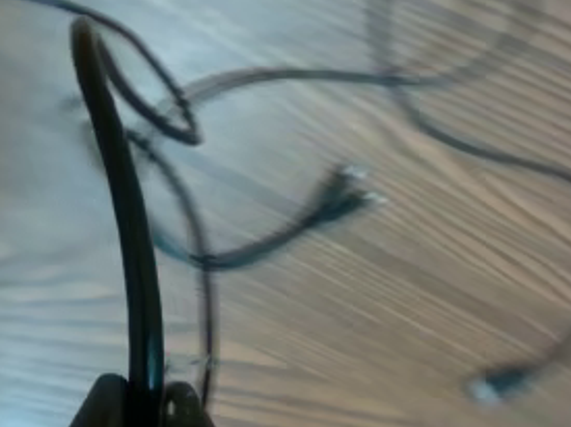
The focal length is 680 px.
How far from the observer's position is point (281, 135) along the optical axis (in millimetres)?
396

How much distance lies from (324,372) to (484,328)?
0.116 meters

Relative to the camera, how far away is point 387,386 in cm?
46.7

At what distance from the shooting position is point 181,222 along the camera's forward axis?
0.385 meters

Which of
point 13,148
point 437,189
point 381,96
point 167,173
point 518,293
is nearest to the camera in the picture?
point 13,148

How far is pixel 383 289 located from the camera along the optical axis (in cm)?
44.8

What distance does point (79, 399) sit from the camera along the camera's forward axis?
0.386 m

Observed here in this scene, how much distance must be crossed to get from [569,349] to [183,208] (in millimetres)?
302

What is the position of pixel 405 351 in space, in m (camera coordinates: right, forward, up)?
(0.075, 0.466, -0.089)

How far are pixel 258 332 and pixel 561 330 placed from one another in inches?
8.79

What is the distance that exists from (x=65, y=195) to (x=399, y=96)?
0.207 meters

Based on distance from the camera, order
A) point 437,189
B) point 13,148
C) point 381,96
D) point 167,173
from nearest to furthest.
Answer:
point 13,148, point 167,173, point 381,96, point 437,189

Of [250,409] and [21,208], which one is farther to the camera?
[250,409]

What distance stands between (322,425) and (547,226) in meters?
0.198

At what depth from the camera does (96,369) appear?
0.386 m

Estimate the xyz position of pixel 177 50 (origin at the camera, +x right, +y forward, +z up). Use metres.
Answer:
(-0.059, 0.360, 0.089)

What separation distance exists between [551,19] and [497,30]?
39 mm

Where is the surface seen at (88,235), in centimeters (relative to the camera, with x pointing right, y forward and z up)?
(-10.9, 36.4, -1.2)

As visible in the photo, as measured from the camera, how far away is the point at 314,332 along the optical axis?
0.436 meters

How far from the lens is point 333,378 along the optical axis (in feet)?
1.474

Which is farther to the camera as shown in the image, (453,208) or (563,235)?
(563,235)

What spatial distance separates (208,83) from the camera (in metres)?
0.372
